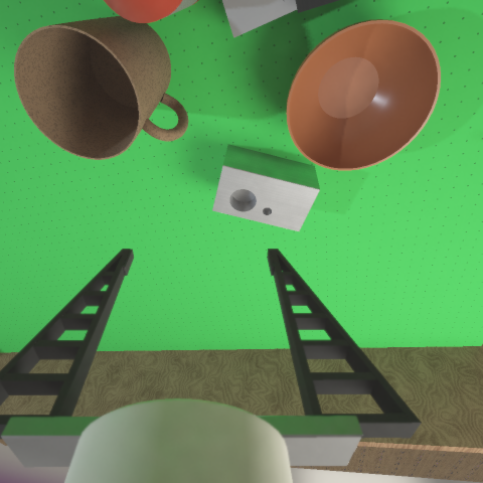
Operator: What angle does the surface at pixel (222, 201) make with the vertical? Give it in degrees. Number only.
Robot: 90
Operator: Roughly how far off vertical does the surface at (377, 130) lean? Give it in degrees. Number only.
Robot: 39
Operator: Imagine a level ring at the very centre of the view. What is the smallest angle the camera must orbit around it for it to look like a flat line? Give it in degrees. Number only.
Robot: 49
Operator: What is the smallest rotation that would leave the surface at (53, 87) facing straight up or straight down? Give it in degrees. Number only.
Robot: 87
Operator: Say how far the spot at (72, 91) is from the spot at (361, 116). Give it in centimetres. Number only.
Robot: 28.6
